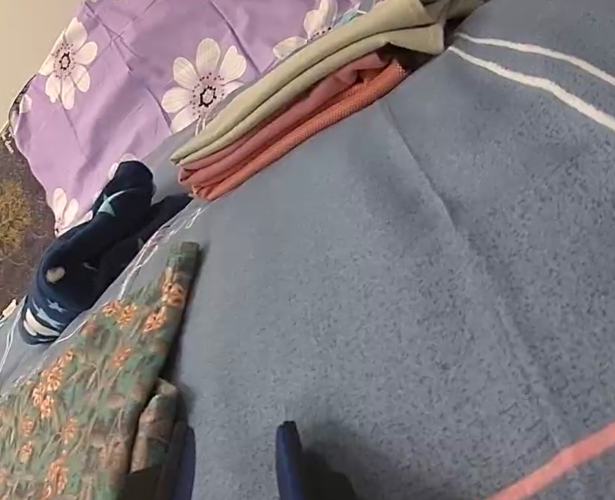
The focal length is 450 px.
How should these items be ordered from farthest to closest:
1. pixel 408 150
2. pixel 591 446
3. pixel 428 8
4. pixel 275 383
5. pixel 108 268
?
pixel 108 268, pixel 428 8, pixel 408 150, pixel 275 383, pixel 591 446

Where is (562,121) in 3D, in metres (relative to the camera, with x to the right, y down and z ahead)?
(0.078, -0.041, 0.118)

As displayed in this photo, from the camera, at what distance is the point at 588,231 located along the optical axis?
0.10 meters

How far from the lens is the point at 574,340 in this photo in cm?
8.5

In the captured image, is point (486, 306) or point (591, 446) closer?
point (591, 446)

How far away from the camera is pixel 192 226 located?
1.091 ft

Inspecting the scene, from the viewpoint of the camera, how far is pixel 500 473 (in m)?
0.08

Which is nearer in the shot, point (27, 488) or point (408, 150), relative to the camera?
point (408, 150)

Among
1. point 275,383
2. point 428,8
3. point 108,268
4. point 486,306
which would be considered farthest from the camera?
point 108,268

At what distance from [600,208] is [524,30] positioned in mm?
121

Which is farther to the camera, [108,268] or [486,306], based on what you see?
[108,268]

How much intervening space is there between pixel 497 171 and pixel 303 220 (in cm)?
9.9

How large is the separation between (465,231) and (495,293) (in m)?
0.03

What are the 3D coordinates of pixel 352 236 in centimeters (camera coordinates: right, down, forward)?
(1.7, -0.5, 16.8)

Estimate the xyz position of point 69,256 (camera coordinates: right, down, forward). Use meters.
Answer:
(-0.244, 0.001, 0.421)

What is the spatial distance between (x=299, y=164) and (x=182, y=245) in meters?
0.09

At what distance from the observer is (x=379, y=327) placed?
0.428 ft

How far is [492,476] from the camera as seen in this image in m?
0.08

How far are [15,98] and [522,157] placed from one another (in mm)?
1488

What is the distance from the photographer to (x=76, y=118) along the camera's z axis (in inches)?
41.80

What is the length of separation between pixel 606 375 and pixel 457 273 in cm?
5.2

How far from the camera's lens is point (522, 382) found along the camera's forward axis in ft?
0.29

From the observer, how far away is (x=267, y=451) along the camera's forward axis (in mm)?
132
